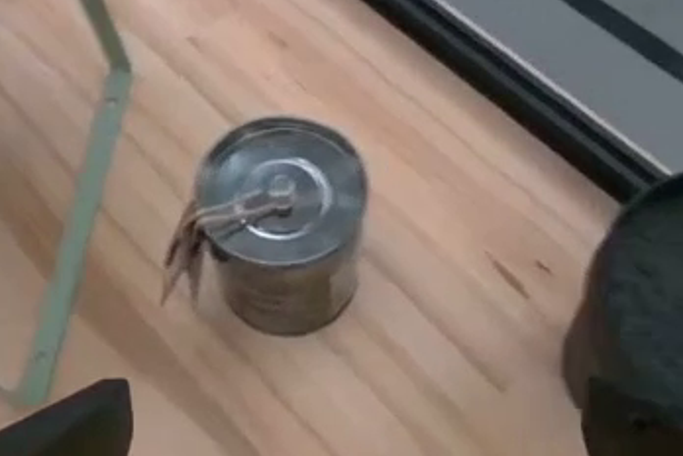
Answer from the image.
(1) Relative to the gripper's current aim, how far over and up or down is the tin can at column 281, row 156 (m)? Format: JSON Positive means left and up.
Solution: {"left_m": 0.020, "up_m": 0.014}
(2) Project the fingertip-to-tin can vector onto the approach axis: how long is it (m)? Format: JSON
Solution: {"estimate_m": 0.195}
